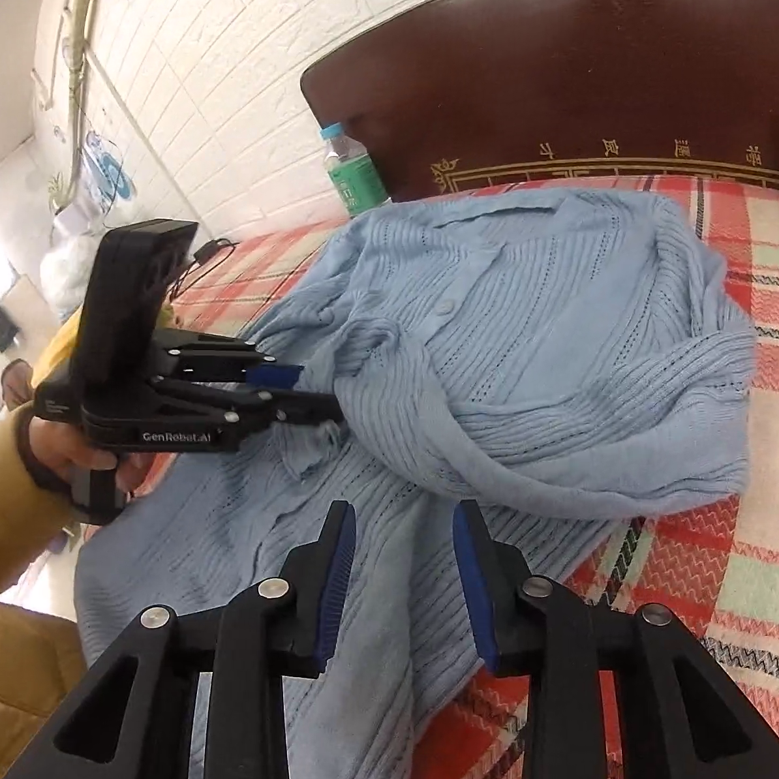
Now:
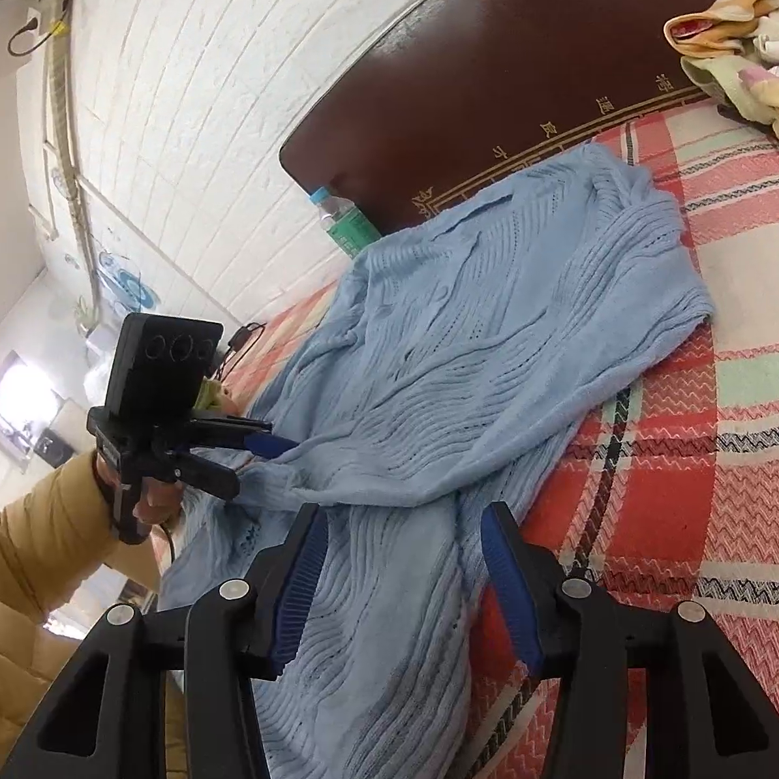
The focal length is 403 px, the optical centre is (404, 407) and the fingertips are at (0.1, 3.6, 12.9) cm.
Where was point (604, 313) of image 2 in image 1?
[640, 442]
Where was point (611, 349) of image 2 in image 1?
[626, 480]
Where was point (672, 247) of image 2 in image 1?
[740, 399]
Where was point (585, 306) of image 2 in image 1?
[621, 424]
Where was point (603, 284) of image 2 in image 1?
[655, 411]
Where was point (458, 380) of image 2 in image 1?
[450, 437]
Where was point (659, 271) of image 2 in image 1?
[717, 424]
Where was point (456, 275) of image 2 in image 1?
[467, 290]
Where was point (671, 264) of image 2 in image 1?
[732, 422]
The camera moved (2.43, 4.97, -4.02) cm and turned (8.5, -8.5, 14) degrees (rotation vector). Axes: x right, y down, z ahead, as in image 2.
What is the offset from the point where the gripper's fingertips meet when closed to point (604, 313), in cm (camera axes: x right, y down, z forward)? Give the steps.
Match in image 1: (640, 442)
Lens distortion: too large to triangulate
Estimated depth ~ 14.1 cm
Right of the camera ~ 7.8 cm
Down from the camera ~ -3.7 cm
Offset = (right, down, depth) - fingertips = (7.8, -3.7, 14.1) - (0.1, 3.6, 12.9) = (7.7, -7.3, 1.2) cm
Between the fingers? no
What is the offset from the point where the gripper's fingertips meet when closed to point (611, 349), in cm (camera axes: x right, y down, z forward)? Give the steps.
Match in image 1: (626, 480)
Lens distortion: too large to triangulate
Estimated depth ~ 13.7 cm
Right of the camera ~ 7.8 cm
Down from the camera ~ -2.2 cm
Offset = (right, down, depth) - fingertips = (7.8, -2.2, 13.7) - (0.1, 3.6, 12.9) = (7.7, -5.8, 0.8) cm
Between the fingers? no
